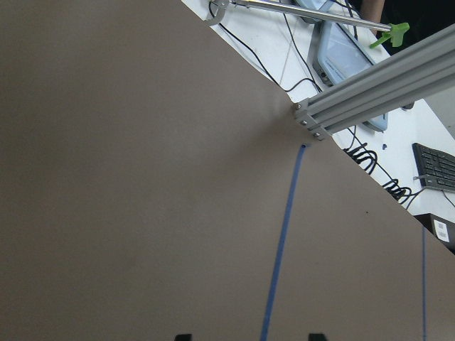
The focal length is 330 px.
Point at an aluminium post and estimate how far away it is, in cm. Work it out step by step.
Pixel: (370, 93)
Edges: (372, 66), (394, 109)
Size in the image = sqrt((394 - 372)^2 + (109 - 66)^2) = 48 px
True size ≈ 6.3 cm
Depth = focal length * true size / size in the image = 330 * 6.3 / 48 = 43.3 cm
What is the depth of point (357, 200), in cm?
56.3
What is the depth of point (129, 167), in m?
0.312
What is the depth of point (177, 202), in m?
0.336
